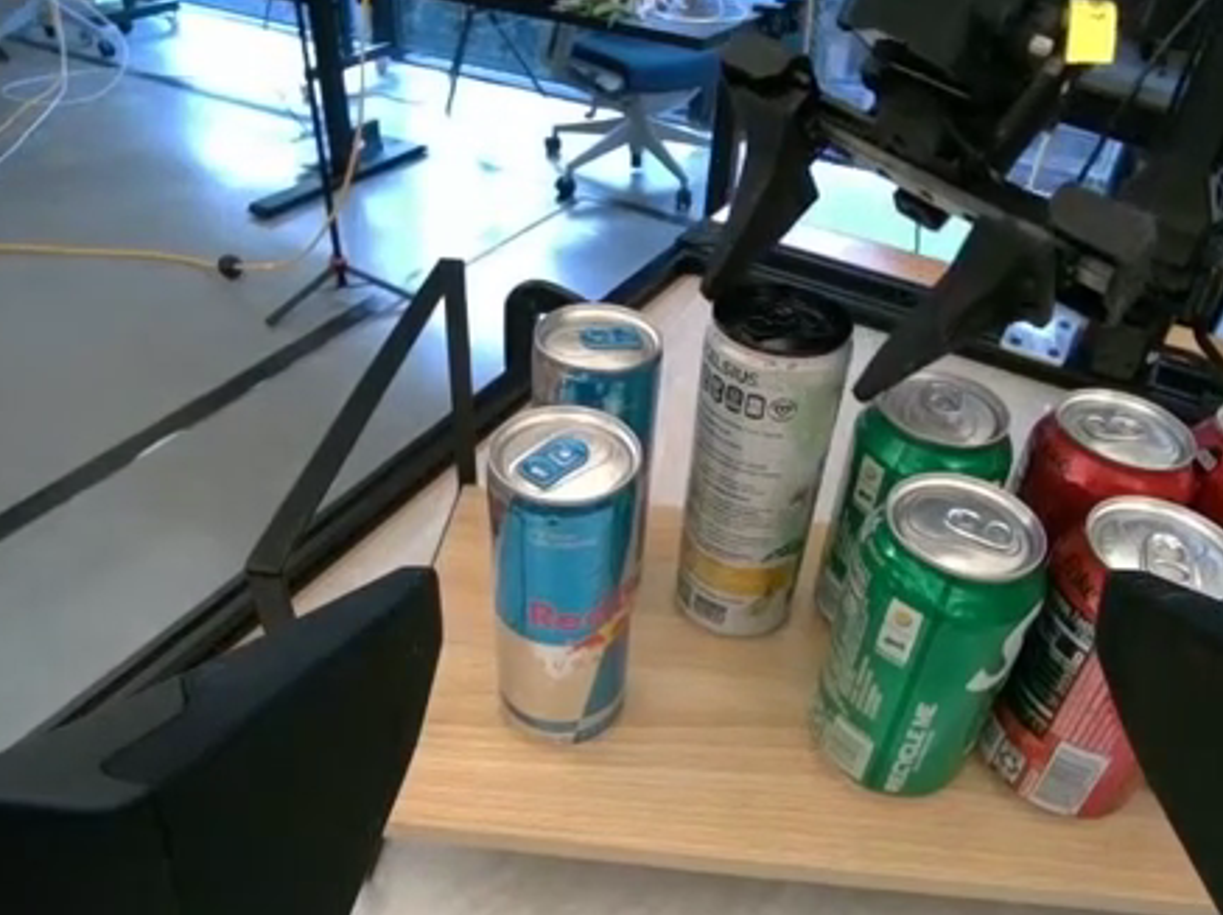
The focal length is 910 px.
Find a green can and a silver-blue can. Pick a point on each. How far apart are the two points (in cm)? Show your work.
Green can: at (947, 569), depth ≈ 29.1 cm
Silver-blue can: at (561, 468), depth ≈ 29.7 cm
Offset across the image ≈ 12.9 cm
Depth offset = 29.7 - 29.1 = 0.6 cm
Total distance = sqrt(offset across the image^2 + depth offset^2) = sqrt(12.9^2 + 0.6^2) = 12.9 cm
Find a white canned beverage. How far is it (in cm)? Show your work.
Location: (779, 331)
Opposite edges: (692, 451), (822, 470)
Span in the image = sqrt((822 - 692)^2 + (470 - 451)^2) = 131 px
Physical span ≈ 5.3 cm
Depth = focal length * physical span / span in the image = 910 * 5.3 / 131 = 36.8 cm
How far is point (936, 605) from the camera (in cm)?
29.4
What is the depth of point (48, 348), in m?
2.179
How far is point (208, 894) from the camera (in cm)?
6.4
